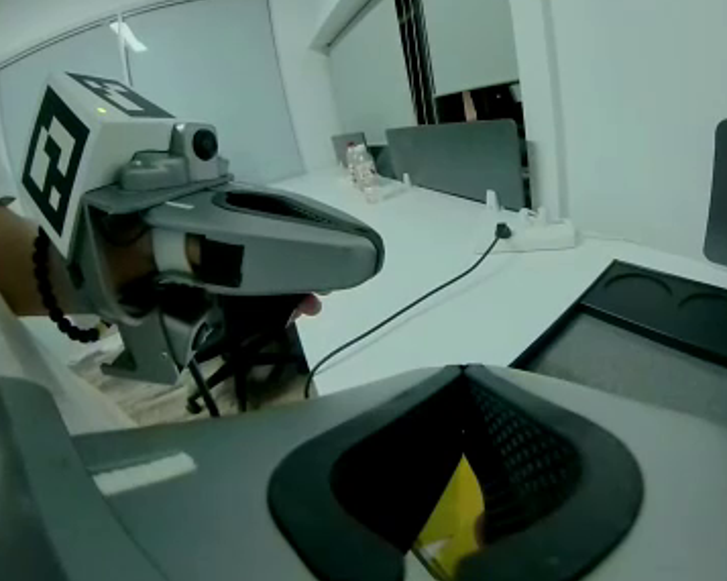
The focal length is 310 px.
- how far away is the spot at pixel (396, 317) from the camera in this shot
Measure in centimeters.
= 52.2
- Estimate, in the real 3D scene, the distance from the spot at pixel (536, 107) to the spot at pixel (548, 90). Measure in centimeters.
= 5.6
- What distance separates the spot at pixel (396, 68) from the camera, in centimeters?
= 133.4
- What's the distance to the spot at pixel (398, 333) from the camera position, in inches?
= 19.3
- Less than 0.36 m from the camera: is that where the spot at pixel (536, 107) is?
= Nope
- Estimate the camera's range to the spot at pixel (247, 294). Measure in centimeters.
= 14.2
